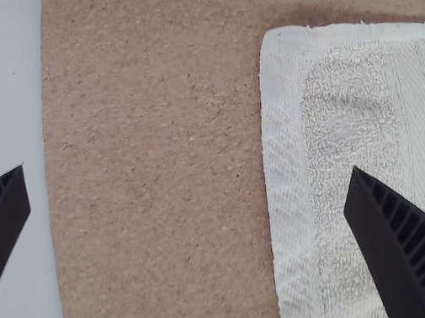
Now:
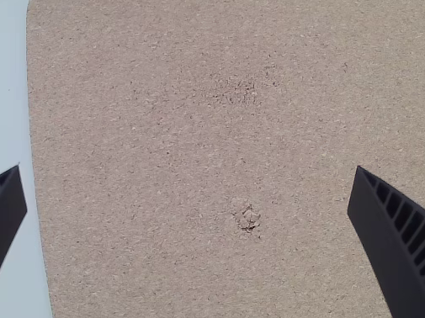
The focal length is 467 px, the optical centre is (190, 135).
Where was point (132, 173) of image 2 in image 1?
[188, 200]
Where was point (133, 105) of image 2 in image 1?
[191, 107]
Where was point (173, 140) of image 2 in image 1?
[245, 159]
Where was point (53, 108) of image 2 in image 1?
[77, 104]
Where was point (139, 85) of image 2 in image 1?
[200, 80]
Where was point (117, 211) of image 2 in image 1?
[165, 249]
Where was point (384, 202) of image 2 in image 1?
on the gripper
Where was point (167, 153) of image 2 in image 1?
[237, 176]
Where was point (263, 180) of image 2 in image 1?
hidden
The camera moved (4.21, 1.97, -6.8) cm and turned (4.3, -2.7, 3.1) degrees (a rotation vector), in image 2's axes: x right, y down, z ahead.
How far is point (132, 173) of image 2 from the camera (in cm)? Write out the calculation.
Match in image 1: (188, 200)
Lens distortion: small
Corrected for the turn = (188, 200) rotated by (-4.3, 2.7, -3.1) degrees = (215, 236)
Disparity in x = 215 - 132 = 83 px
Pixels from centre = 215 - 190 = 25 px
Depth = (focal length * move right - pixels from centre * move ahead) / disparity = (467 * 4.21 - 25 * (-6.8)) / 83 = (1966.07 - (-170)) / 83 = 2136.07 / 83 = 25.7 cm
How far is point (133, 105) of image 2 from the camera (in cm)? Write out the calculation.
Match in image 1: (191, 107)
Lens distortion: small
Corrected for the turn = (191, 107) rotated by (-4.3, 2.7, -3.1) degrees = (212, 141)
Disparity in x = 212 - 133 = 79 px
Pixels from centre = 212 - 190 = 22 px
Depth = (focal length * move right - pixels from centre * move ahead) / disparity = (467 * 4.21 - 22 * (-6.8)) / 79 = (1966.07 - (-149.6)) / 79 = 2115.67 / 79 = 26.8 cm
